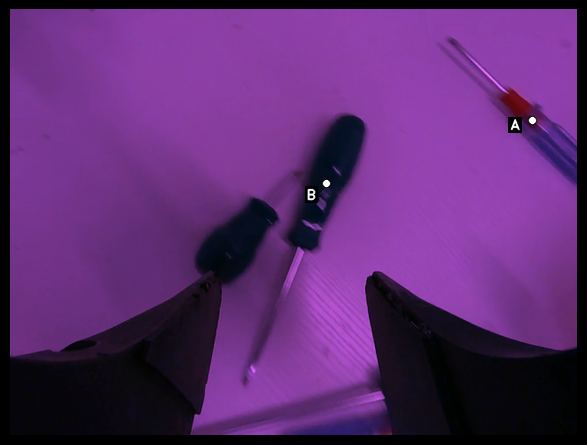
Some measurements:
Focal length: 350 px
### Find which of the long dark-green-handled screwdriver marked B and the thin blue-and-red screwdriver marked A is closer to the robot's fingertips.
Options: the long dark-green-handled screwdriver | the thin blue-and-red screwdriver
the long dark-green-handled screwdriver

